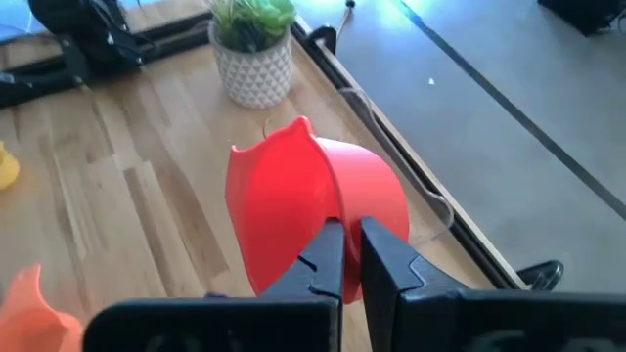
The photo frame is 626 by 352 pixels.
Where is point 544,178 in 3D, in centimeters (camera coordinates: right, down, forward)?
(115.0, 0.6, 160.2)

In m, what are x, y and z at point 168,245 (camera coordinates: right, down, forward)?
(-0.220, 0.100, 0.462)

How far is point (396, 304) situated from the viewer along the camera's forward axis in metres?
0.061

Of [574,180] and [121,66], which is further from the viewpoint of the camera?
[574,180]

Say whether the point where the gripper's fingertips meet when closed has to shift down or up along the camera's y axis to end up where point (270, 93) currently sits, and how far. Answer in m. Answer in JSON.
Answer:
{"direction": "up", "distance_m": 0.167}

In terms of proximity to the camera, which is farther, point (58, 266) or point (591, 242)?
point (591, 242)

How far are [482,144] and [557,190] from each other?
41.6 cm

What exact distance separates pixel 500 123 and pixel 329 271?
1.987 meters

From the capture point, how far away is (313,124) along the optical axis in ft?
1.916

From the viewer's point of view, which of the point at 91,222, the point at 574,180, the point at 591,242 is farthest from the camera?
the point at 574,180

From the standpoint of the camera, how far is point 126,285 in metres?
0.433

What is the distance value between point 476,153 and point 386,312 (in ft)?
5.829

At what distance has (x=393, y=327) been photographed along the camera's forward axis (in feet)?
0.206

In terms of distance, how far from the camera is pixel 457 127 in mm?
1718

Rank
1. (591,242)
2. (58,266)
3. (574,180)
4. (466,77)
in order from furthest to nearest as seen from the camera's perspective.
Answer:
1. (466,77)
2. (574,180)
3. (591,242)
4. (58,266)

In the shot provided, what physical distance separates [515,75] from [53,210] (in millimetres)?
2293

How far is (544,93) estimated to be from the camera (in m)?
1.892

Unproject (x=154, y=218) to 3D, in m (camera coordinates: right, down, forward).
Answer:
(-0.251, 0.063, 0.480)

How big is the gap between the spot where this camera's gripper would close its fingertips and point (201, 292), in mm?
394

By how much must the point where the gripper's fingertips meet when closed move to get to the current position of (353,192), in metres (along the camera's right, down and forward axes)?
(0.002, -0.013, 0.004)

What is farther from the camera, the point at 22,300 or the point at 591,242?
the point at 591,242

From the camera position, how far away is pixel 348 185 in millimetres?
114

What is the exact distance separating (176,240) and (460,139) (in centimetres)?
157.3

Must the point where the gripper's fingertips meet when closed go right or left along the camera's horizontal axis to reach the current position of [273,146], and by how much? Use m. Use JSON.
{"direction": "left", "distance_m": 0.032}

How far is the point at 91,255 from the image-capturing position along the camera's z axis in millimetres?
448

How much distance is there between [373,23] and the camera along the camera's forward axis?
211.3cm

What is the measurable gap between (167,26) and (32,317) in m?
0.555
